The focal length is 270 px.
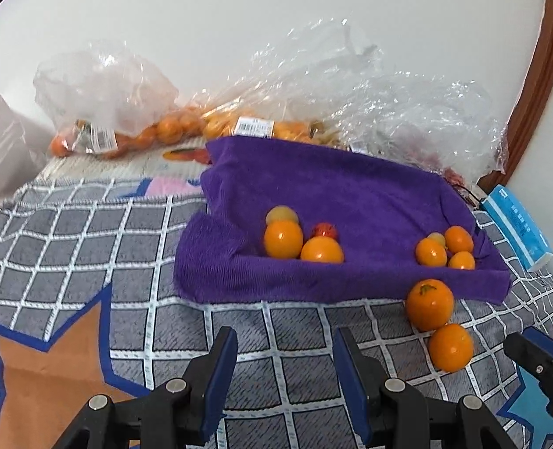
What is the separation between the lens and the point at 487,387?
152mm

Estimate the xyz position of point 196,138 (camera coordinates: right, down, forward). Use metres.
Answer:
(-0.123, -0.136, 0.391)

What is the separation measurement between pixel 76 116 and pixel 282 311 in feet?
0.933

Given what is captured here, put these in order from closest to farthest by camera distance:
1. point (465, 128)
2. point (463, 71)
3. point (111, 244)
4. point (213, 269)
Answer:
point (213, 269)
point (111, 244)
point (465, 128)
point (463, 71)

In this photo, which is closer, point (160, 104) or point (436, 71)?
point (160, 104)

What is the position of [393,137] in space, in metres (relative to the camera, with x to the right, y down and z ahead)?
(0.170, -0.135, 0.363)

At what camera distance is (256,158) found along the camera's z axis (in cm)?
31.1

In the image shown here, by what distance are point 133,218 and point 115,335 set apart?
0.122 m

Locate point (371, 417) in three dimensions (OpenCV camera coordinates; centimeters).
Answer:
(2.8, 5.5, 5.9)

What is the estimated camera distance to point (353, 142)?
0.364m

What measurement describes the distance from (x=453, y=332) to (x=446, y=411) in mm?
140

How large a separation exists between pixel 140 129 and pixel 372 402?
11.62 inches

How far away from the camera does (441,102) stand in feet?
0.996

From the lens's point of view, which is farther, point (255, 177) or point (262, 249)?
point (255, 177)

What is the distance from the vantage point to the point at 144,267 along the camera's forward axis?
0.632ft

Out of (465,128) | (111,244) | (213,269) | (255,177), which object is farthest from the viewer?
(465,128)

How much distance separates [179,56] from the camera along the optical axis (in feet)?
1.189

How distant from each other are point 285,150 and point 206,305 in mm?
221

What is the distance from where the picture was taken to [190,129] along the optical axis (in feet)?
1.245

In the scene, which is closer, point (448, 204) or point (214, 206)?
point (214, 206)

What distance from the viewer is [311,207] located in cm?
28.6

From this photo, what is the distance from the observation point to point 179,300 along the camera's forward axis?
17.2 centimetres

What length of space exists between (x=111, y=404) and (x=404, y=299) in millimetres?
230
